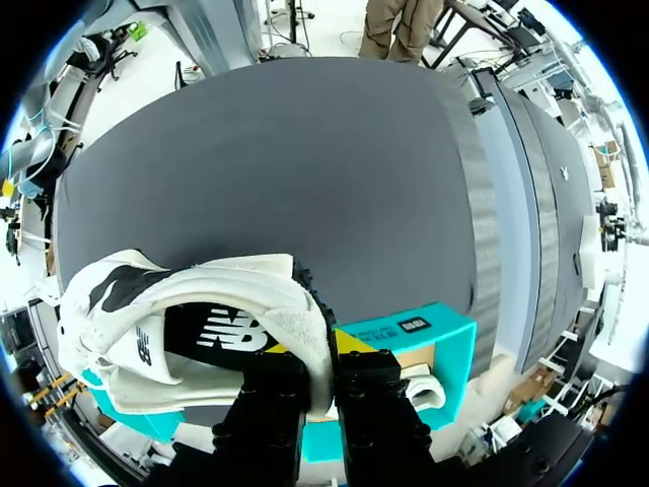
| depth at the spot at pixel column 283, row 132 | 15.7 in. |
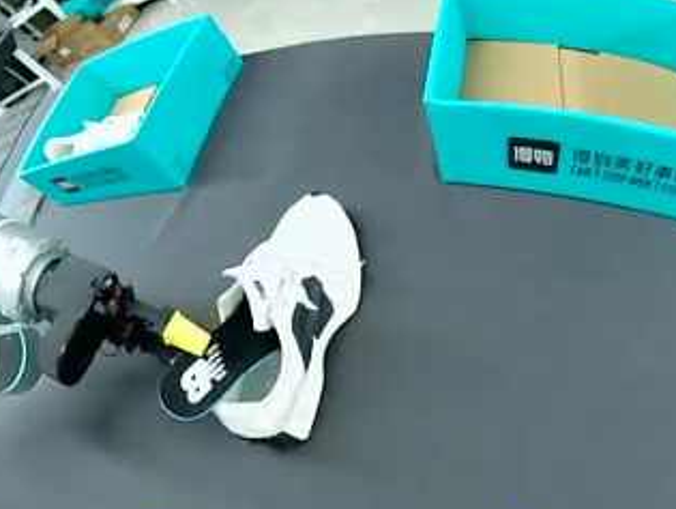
| depth at the spot at pixel column 312, row 391 | 17.9 in. |
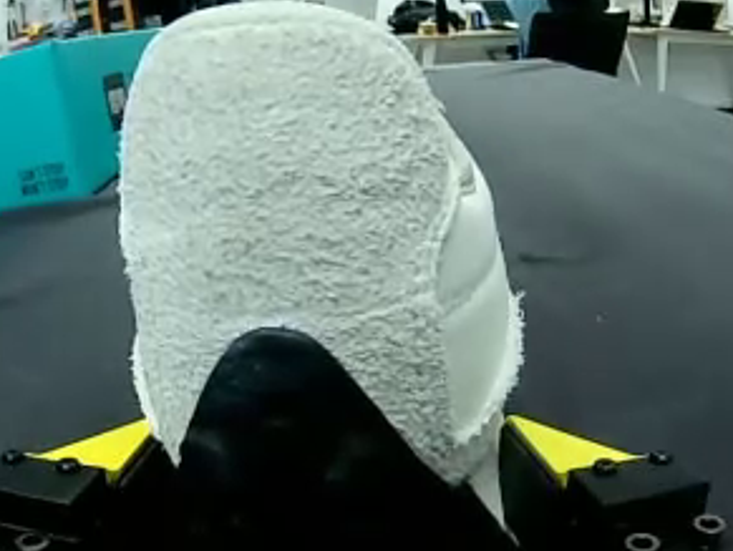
| depth at the spot at pixel column 724, row 124 | 17.2 in. |
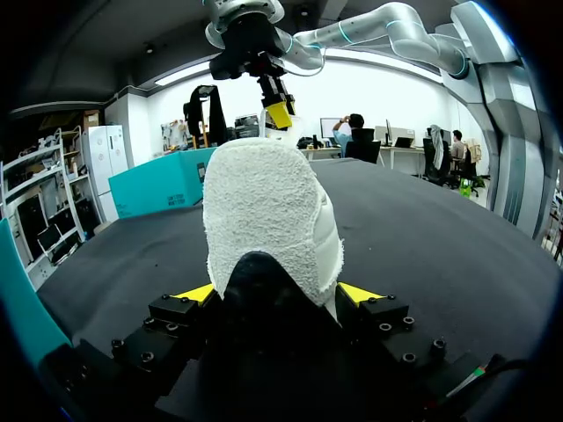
| depth at the spot at pixel column 414, row 220 | 8.8 in. |
